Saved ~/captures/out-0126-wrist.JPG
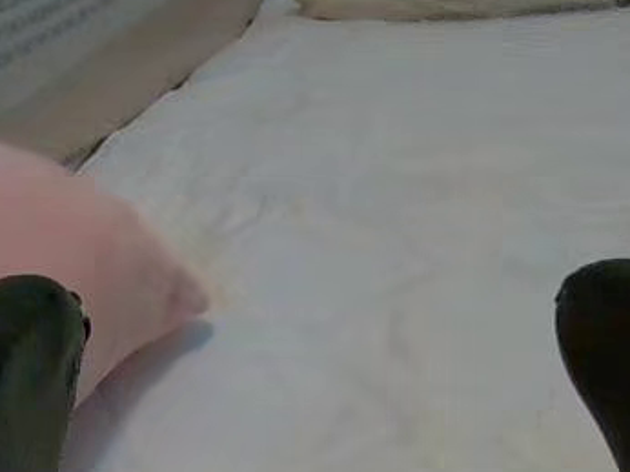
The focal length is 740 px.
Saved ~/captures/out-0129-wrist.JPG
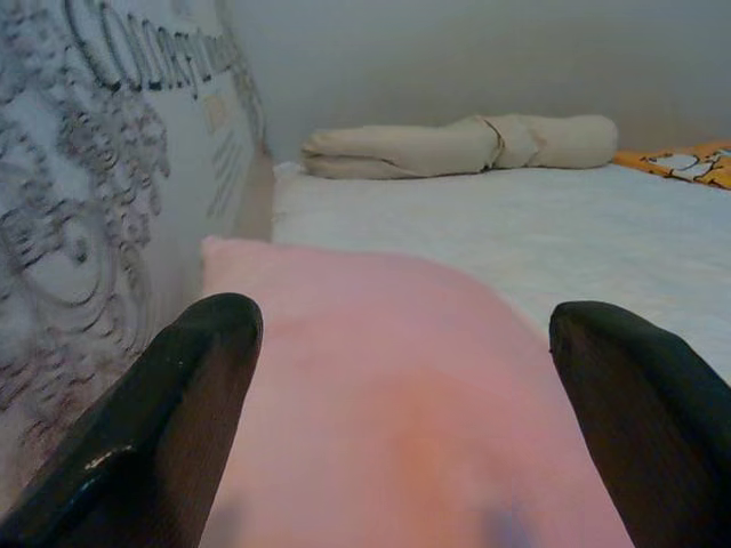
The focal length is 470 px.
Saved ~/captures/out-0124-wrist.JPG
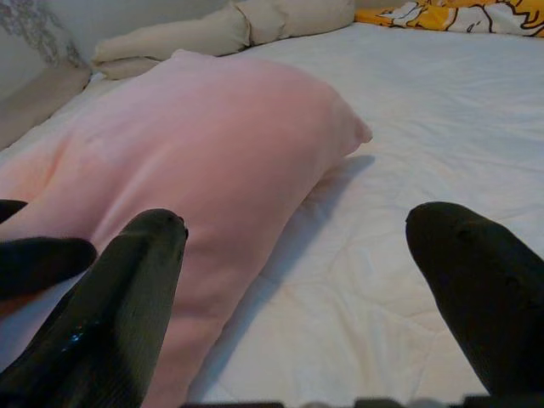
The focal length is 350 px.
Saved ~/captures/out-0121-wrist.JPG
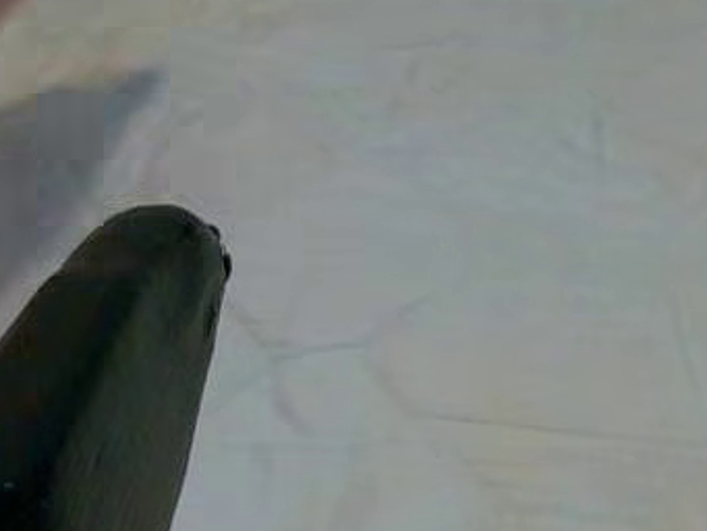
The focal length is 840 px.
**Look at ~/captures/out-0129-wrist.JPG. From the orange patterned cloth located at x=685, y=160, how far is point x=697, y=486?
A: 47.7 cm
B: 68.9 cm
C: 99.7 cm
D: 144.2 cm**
D

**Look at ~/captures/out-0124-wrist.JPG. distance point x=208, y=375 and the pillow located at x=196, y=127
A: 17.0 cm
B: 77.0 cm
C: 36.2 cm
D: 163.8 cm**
A

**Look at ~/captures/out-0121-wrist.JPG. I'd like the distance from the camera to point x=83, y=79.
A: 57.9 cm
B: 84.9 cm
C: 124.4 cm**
A

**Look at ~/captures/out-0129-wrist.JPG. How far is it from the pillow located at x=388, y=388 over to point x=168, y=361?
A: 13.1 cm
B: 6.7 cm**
A

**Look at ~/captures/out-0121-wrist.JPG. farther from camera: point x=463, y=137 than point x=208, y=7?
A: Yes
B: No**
B

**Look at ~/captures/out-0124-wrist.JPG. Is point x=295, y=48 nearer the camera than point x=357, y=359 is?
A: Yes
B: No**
B

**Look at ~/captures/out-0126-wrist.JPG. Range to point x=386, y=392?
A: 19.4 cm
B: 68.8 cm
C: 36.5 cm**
C

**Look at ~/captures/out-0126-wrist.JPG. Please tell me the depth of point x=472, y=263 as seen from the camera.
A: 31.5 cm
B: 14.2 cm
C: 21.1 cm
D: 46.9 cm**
D

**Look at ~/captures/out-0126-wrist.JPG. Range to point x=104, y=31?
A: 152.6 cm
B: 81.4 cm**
B

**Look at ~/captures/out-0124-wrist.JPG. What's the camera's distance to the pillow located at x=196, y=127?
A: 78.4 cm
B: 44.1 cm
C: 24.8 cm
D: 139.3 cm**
C

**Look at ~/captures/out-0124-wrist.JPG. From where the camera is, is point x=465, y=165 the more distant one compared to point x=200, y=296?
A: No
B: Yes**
B

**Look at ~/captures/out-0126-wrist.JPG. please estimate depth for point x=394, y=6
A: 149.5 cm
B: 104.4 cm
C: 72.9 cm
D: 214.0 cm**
B

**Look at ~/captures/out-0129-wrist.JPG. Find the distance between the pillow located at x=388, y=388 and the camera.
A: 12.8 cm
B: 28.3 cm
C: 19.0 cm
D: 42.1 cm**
C

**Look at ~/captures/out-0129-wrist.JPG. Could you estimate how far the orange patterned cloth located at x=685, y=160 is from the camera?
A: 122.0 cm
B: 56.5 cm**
A

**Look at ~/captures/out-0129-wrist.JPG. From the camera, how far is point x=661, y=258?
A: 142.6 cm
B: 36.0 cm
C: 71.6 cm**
C

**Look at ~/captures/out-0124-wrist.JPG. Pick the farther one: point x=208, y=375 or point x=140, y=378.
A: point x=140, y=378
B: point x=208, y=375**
B

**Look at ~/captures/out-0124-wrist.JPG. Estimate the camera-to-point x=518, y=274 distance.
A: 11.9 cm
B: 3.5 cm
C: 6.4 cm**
C

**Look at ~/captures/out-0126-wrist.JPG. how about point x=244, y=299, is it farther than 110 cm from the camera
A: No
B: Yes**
A

